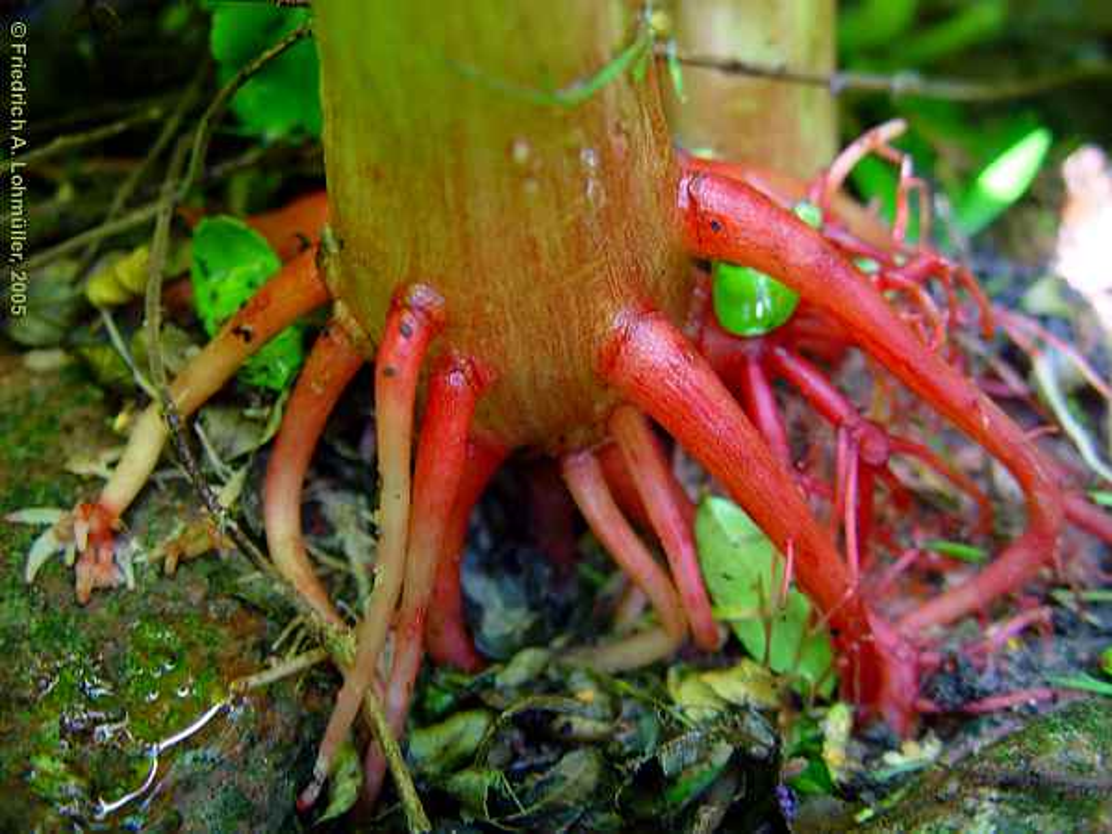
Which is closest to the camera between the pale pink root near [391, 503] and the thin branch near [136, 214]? the pale pink root
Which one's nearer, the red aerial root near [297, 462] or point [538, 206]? point [538, 206]
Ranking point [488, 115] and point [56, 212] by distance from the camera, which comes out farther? point [56, 212]
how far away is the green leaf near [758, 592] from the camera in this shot 16.3 cm
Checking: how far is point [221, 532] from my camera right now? 15.9 cm
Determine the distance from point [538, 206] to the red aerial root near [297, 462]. 3.8 cm
